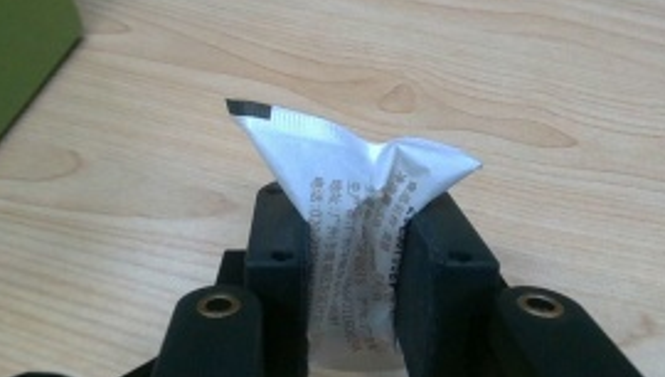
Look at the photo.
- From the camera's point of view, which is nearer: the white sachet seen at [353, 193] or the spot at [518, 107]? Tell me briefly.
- Pretty sure it's the white sachet seen at [353, 193].
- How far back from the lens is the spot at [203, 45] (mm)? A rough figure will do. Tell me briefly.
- It's roughly 196 mm from the lens.
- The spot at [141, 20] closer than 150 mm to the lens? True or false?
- false
